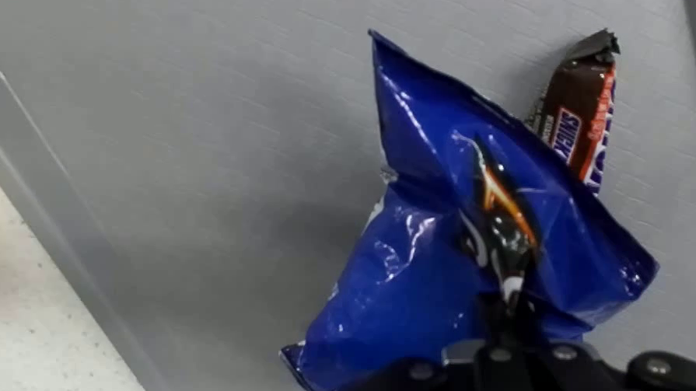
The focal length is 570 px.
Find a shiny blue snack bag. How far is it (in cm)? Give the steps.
Location: (490, 224)
Endpoints: (370, 221), (637, 297)
Apparent size = √((637 - 370)² + (297 - 221)²) = 278 px
Real size ≈ 7.4 cm
Distance from the camera = focal length × real size / apparent size = 570 × 7.4 / 278 = 15.2 cm
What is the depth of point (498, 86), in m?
0.230
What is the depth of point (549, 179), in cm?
14.4
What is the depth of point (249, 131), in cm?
24.3
